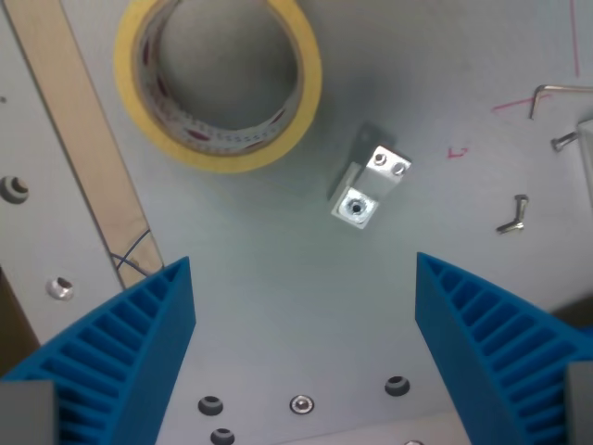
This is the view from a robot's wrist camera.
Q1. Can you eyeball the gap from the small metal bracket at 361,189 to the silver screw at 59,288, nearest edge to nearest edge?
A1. 181 mm

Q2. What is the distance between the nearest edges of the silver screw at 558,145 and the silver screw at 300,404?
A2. 237 mm

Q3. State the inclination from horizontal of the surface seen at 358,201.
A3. 1°

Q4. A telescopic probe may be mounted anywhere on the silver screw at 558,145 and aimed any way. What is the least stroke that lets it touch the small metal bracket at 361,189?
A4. 93 mm

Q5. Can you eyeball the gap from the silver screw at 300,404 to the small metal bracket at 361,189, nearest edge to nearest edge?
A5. 148 mm

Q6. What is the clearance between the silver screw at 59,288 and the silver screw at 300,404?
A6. 171 mm

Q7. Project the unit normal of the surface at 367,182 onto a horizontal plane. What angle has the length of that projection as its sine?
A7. 23°

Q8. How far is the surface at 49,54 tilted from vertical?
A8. 90°

